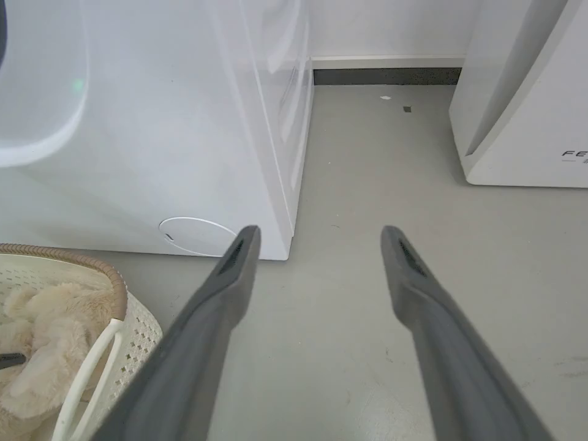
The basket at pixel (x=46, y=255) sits 374 millimetres from the camera.
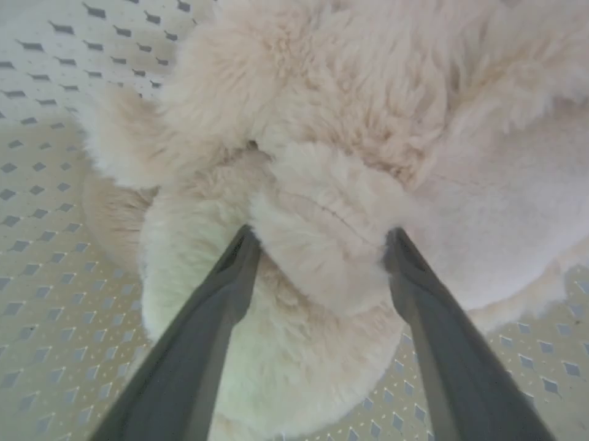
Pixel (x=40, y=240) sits 165 millimetres from the camera.
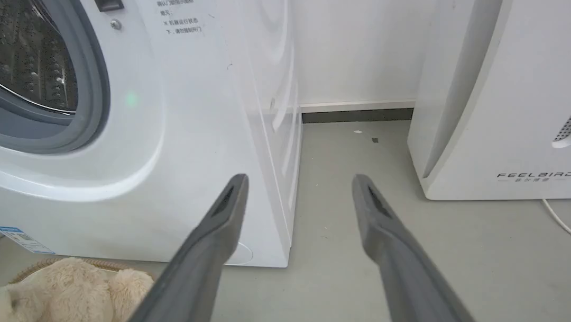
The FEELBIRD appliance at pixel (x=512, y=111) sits 390 millimetres from the camera.
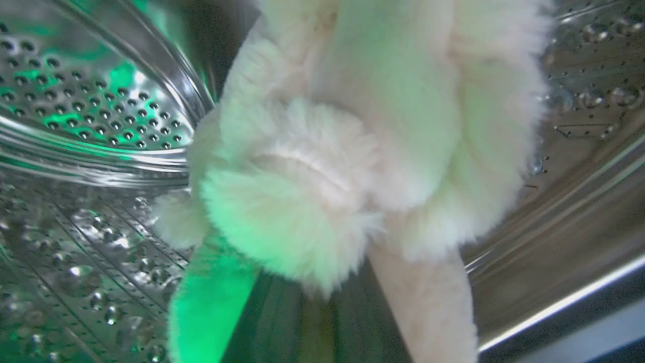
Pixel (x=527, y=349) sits 341 millimetres from the camera.
